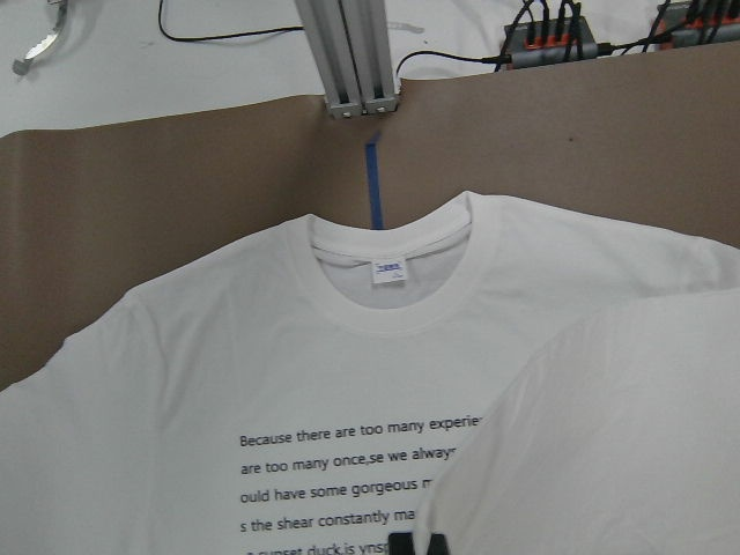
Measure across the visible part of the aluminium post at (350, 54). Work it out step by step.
True size ≈ 6.1 cm
Endpoints: (315, 60), (390, 48)
Apparent size = √((390 − 315)² + (60 − 48)²) = 76 px
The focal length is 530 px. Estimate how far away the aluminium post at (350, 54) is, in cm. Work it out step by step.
Depth = focal length × true size / apparent size = 530 × 6.1 / 76 = 42.5 cm
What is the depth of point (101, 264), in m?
0.513
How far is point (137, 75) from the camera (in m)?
0.679
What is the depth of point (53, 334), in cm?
50.2
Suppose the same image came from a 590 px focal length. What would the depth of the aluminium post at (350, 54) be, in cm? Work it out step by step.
Depth = focal length × true size / apparent size = 590 × 6.1 / 76 = 47.4 cm
